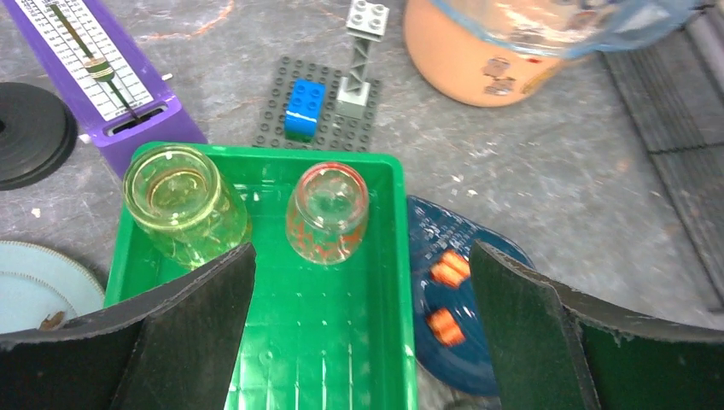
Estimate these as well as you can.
Between the point at (524, 161) and the point at (297, 117), which is nearer the lens?
point at (297, 117)
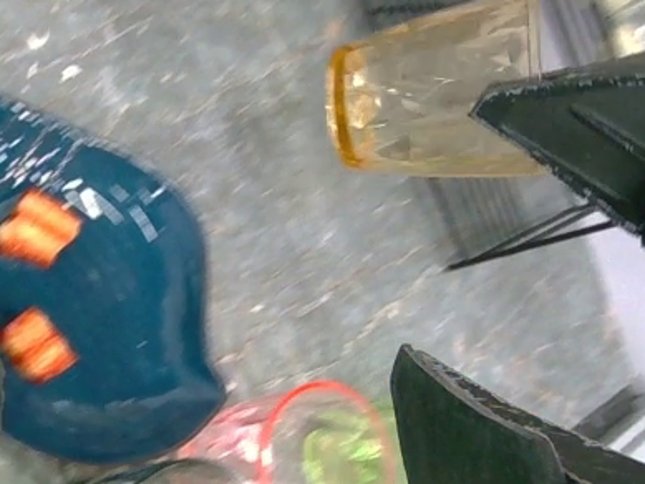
Between the point at (65, 420) and the point at (244, 29), which is nearer the lens?
point at (65, 420)
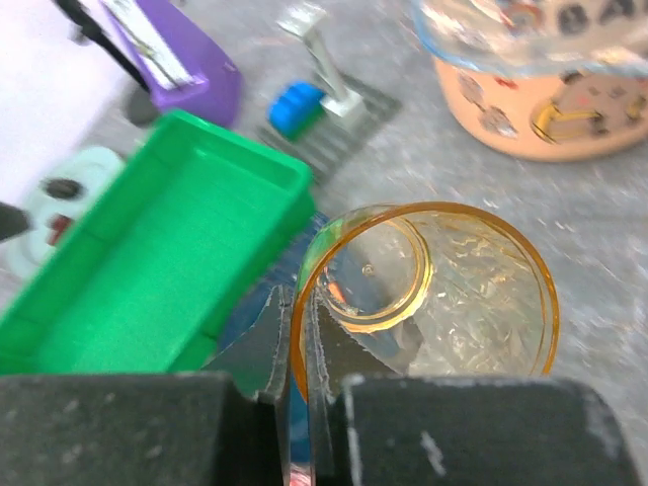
Between the point at (590, 443) and the point at (383, 137), which is nearer the lens?
point at (590, 443)
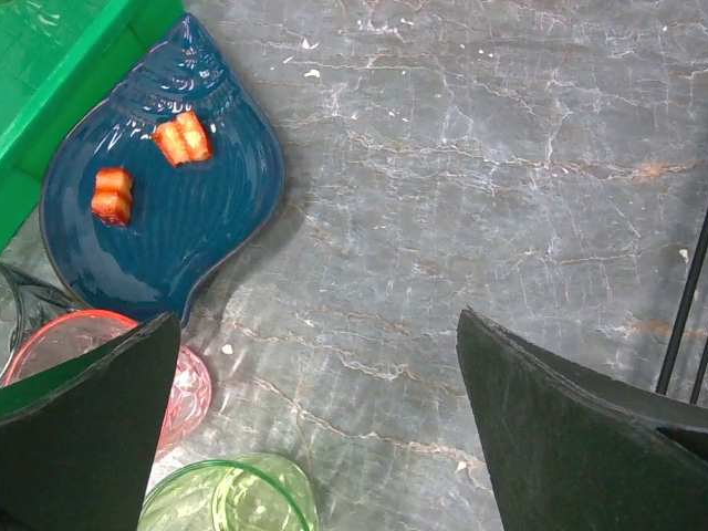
Between the point at (32, 133) and the point at (542, 35), which is nearer the lens?
point at (32, 133)
